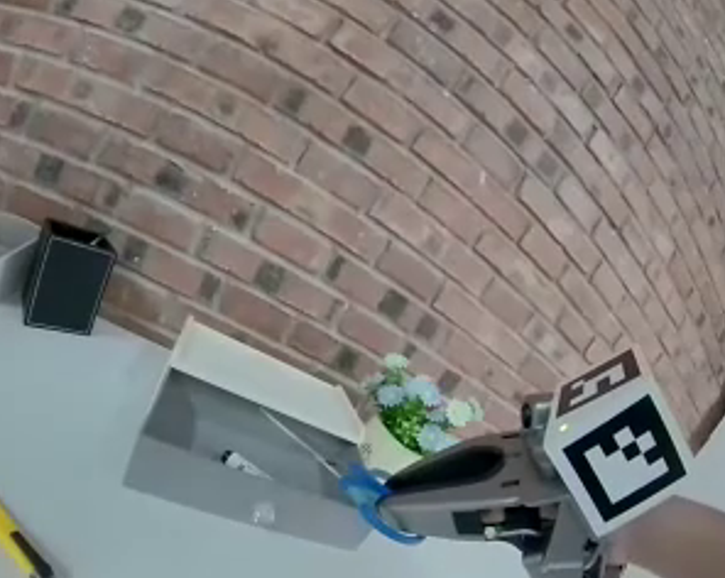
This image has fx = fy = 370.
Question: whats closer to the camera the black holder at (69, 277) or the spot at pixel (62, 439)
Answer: spot at pixel (62, 439)

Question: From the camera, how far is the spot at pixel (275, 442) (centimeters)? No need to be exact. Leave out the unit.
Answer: 40

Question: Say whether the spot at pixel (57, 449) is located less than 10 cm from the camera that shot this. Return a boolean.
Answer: False

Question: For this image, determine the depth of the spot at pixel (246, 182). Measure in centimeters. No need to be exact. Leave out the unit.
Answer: 53

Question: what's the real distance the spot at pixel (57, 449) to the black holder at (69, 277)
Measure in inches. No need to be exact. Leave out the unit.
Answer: 9

